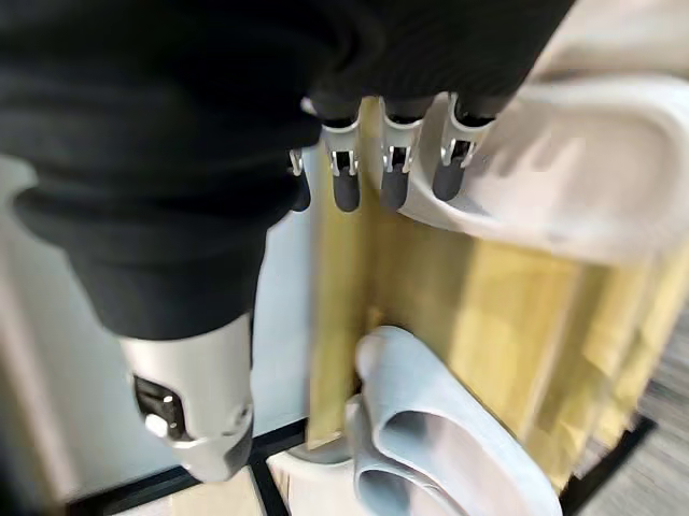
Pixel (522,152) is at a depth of 0.228 meters.
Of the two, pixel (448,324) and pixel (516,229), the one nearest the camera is pixel (516,229).
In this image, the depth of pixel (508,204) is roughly 0.240 meters.
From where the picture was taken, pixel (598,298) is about 0.362 meters away.
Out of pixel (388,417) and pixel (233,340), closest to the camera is pixel (233,340).
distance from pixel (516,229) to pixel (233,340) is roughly 0.236 meters
